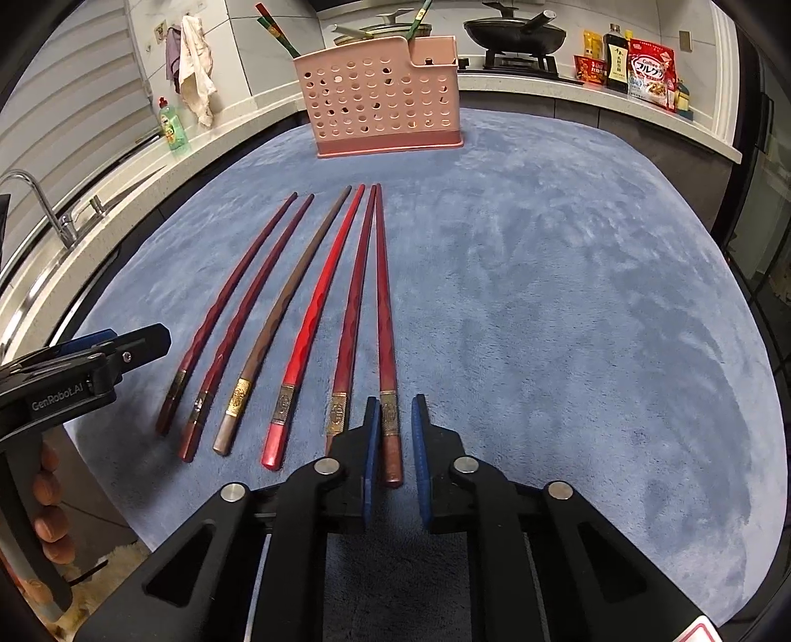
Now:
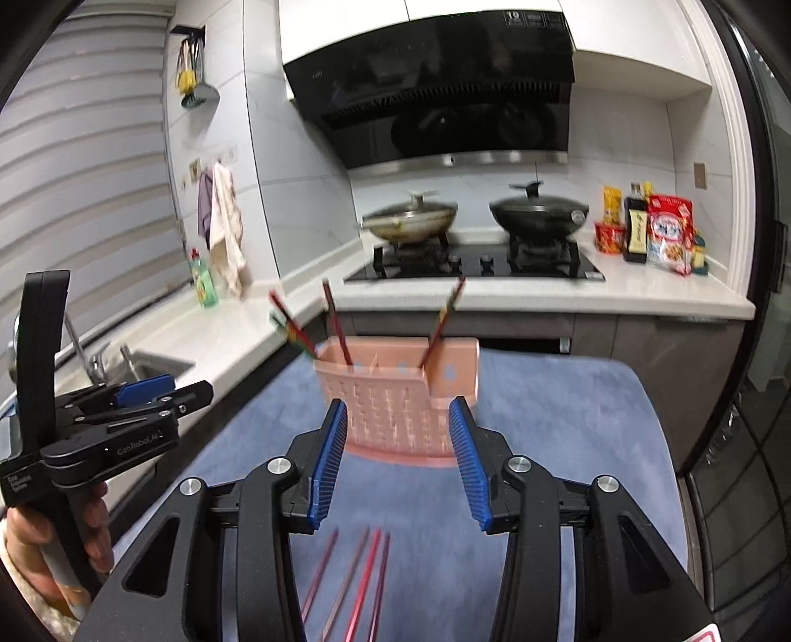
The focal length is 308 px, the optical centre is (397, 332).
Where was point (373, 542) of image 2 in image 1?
[355, 196]
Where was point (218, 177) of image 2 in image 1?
[187, 24]
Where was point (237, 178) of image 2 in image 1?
[206, 20]
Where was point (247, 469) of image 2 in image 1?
[215, 201]
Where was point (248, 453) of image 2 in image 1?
[217, 193]
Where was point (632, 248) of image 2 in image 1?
[612, 76]
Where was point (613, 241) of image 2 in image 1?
[593, 72]
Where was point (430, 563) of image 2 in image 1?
[428, 201]
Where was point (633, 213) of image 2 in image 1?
[613, 47]
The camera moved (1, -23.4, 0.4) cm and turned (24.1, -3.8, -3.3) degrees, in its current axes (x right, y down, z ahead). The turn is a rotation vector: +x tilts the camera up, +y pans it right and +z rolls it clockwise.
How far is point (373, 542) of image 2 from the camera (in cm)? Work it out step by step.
Match in image 1: (355, 196)
Lens distortion: too large to triangulate
Depth ≈ 27.3 cm
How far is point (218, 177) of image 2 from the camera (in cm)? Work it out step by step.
Match in image 1: (187, 24)
Lens distortion: too large to triangulate
Depth ≈ 74.3 cm
